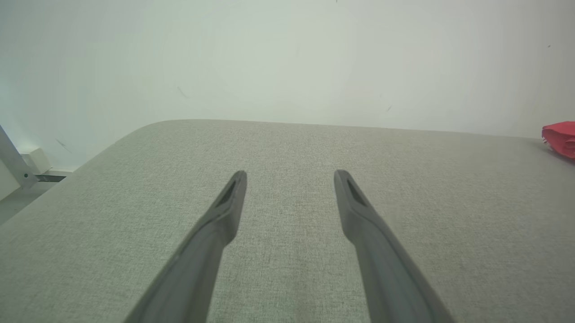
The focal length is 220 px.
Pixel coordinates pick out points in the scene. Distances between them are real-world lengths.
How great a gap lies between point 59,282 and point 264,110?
54.9 cm

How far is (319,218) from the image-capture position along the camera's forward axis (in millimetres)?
235

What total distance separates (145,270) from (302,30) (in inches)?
22.72

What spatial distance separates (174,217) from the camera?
234mm

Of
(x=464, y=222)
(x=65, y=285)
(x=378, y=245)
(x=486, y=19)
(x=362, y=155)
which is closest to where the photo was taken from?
(x=378, y=245)

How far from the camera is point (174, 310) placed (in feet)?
0.180

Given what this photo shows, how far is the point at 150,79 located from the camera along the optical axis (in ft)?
1.938

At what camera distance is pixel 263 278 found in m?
0.187

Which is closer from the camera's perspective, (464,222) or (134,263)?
(134,263)

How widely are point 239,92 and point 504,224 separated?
60.2 cm

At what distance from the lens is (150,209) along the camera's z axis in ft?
0.797

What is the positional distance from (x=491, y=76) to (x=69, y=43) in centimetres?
114.0

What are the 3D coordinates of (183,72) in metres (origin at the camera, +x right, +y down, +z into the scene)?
(-0.280, -0.268, 0.581)

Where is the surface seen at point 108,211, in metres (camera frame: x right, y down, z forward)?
(-0.205, 0.047, 0.242)

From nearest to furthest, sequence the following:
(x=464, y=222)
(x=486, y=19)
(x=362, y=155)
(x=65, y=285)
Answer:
(x=65, y=285) < (x=464, y=222) < (x=362, y=155) < (x=486, y=19)

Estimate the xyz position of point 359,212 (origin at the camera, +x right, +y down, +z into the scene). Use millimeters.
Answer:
(26, 15, 79)

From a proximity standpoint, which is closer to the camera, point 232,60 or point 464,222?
point 464,222

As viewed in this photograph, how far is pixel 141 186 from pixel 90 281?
124 mm

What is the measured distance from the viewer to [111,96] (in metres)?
0.615

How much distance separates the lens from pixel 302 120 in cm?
64.5

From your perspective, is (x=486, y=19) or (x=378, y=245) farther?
(x=486, y=19)

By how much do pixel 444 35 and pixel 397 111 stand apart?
21.0 cm

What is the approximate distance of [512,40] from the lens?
512 mm
